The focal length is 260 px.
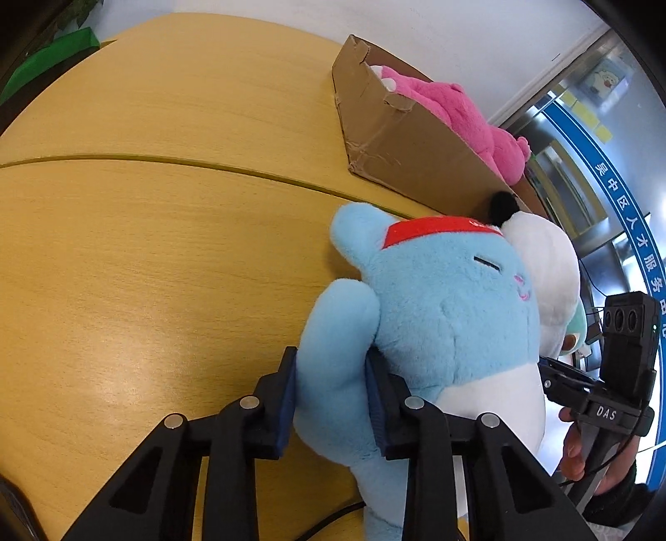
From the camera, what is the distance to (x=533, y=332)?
94mm

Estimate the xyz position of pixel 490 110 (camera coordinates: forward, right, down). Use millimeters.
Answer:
(775, 719, -790)

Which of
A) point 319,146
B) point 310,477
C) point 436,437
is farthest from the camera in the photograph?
point 319,146

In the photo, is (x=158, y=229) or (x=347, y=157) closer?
(x=158, y=229)

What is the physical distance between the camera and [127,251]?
0.125 metres

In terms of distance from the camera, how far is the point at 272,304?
0.159 meters

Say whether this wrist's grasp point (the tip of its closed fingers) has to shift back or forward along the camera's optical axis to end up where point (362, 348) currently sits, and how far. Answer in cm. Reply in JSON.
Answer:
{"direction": "back", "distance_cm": 2.8}

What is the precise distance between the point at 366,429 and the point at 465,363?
4.9 centimetres

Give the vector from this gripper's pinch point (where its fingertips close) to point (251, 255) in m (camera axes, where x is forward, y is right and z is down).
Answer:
(0.035, -0.052, -0.056)

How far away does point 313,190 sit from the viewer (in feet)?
0.701

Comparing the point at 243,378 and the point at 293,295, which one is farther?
the point at 293,295

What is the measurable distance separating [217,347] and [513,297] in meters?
0.157

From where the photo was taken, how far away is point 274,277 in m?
0.167

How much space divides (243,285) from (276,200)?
7.7 cm

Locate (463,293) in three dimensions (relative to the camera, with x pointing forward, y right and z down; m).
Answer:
(0.100, 0.058, 0.003)

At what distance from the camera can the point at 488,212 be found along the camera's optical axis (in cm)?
28.7

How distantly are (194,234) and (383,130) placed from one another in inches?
6.85

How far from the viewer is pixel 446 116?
1.023 feet

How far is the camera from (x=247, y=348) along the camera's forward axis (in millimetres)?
141

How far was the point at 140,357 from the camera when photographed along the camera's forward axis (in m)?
0.109

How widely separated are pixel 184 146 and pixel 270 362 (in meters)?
0.190

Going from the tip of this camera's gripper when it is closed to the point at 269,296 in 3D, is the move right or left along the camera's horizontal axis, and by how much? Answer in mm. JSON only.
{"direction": "left", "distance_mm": 38}

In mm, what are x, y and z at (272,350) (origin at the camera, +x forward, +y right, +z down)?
(147, -34, 38)

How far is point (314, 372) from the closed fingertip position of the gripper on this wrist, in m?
0.032

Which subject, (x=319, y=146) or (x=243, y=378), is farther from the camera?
(x=319, y=146)

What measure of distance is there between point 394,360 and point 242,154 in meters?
0.201

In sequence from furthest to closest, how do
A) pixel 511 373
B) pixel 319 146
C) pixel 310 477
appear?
pixel 319 146 → pixel 310 477 → pixel 511 373
